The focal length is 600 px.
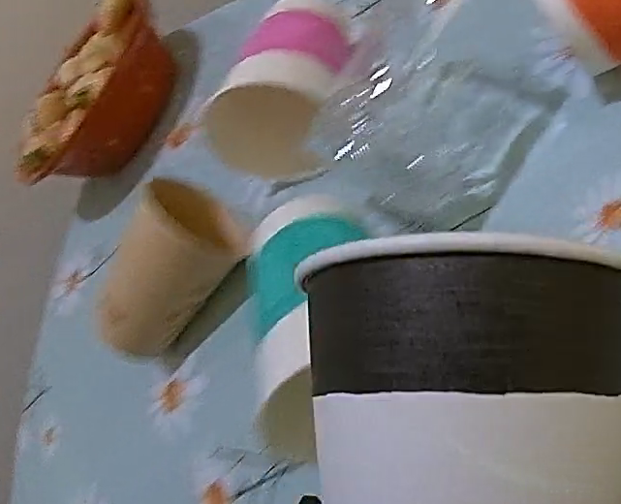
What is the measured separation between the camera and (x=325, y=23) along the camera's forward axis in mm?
311

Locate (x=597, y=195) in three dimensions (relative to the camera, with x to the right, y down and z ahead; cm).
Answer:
(11.0, -2.5, 21.4)

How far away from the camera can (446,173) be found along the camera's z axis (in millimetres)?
234

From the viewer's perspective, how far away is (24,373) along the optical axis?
754 millimetres

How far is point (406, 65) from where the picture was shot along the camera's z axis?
0.730 feet

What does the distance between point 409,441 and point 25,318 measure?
2.612ft

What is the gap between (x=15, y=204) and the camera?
0.76 meters

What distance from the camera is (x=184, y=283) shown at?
310mm

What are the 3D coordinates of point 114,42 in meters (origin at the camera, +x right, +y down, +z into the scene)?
(-0.178, -0.185, 0.480)

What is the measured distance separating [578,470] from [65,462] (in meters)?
0.43

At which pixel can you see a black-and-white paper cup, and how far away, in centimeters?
(480,495), 7.9 centimeters

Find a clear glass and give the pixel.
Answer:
[431, 137]

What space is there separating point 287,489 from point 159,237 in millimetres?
138

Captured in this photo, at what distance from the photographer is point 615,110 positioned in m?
0.22

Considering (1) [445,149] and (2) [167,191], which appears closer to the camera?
(1) [445,149]

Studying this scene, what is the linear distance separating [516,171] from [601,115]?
0.145 feet

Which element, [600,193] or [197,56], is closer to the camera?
[600,193]

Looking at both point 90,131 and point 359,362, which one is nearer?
point 359,362

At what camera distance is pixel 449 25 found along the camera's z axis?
308mm
